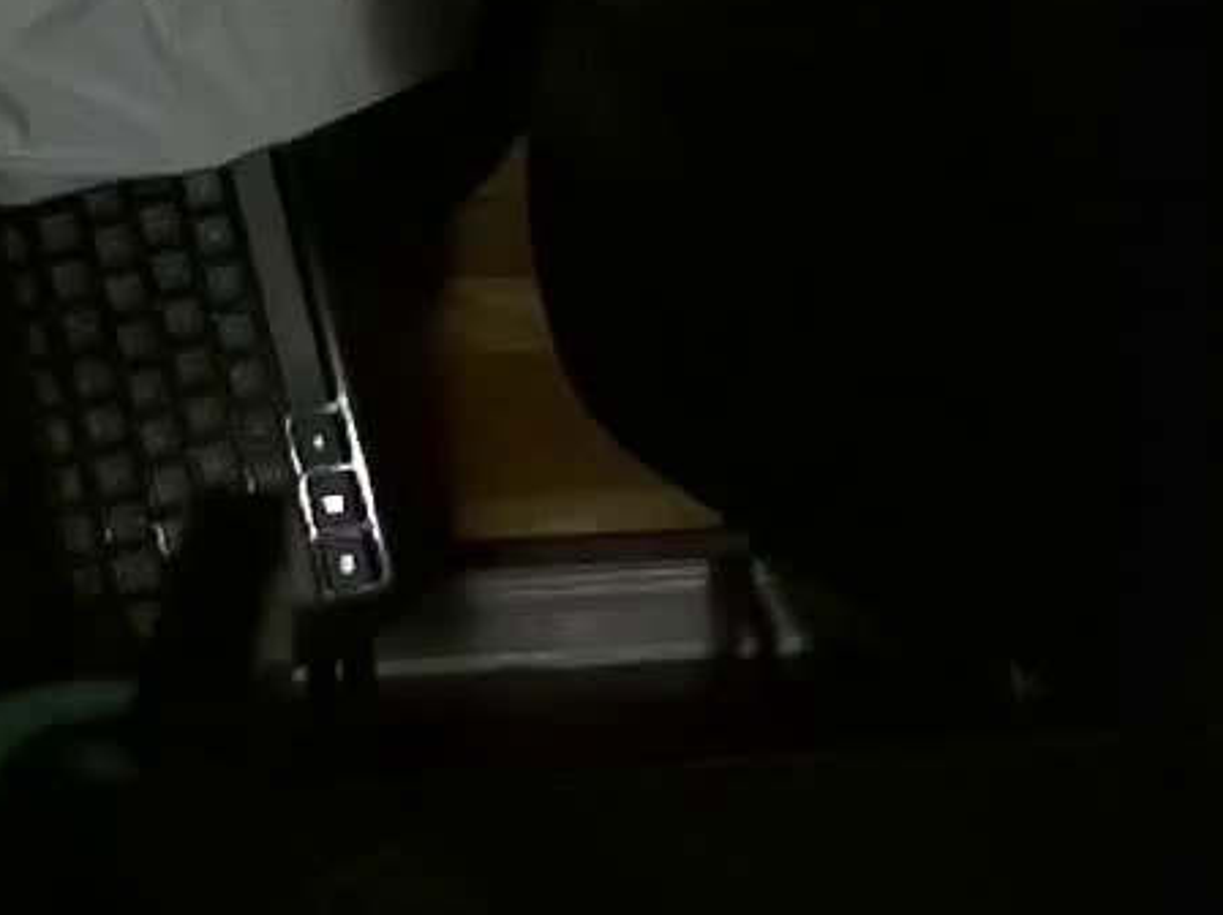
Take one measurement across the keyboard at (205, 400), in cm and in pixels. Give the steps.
Physical span ≈ 12.0 cm
Opposite edges: (37, 435), (347, 371)
Span in the image = √((347 − 37)² + (435 − 371)²) = 317 px
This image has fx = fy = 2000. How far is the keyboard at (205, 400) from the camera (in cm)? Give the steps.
Distance = focal length × physical span ÷ span in the image = 2000 × 12.0 ÷ 317 = 75.7 cm
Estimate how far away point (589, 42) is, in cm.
68.4
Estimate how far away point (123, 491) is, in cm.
75.8
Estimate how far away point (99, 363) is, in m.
0.761
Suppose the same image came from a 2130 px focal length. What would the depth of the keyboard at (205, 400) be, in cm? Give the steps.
Distance = focal length × physical span ÷ span in the image = 2130 × 12.0 ÷ 317 = 80.6 cm
